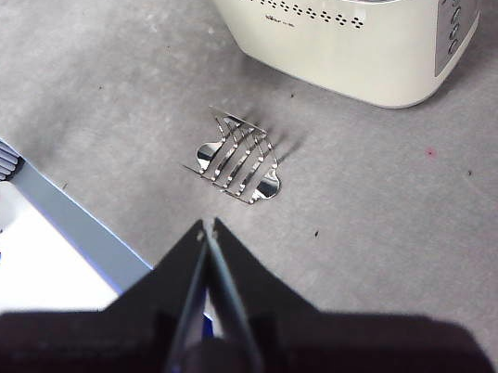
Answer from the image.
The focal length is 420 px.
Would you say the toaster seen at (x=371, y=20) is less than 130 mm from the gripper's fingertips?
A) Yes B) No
B
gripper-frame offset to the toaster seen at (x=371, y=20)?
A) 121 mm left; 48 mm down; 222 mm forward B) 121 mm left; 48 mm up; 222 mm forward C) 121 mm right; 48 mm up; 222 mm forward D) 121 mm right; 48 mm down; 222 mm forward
C
